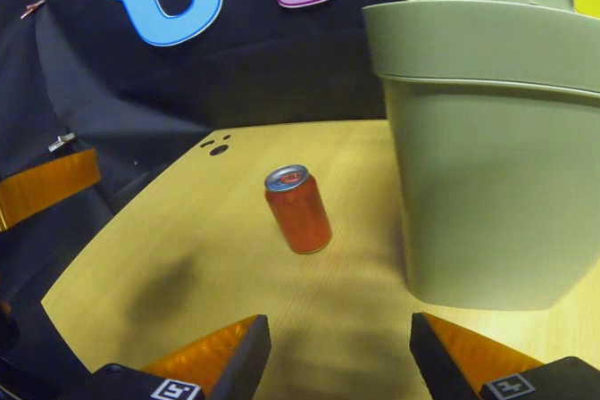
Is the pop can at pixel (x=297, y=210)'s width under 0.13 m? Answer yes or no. Yes
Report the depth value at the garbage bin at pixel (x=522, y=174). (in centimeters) 13.3
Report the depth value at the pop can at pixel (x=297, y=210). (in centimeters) 31.6
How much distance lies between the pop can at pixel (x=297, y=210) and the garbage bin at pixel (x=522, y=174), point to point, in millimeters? 235
